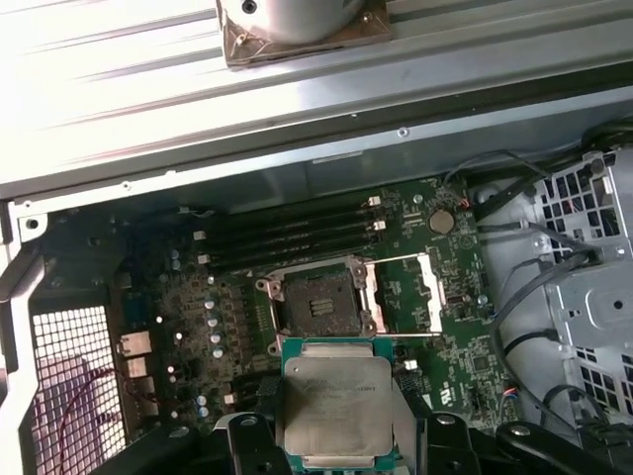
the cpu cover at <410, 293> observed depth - 33.2 cm
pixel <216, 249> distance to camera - 33.5 cm
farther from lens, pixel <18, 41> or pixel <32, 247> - Pixel <18, 41>
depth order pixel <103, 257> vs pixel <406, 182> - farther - Pixel <406, 182>
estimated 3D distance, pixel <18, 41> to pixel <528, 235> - 52.2 cm
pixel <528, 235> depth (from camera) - 34.8 cm
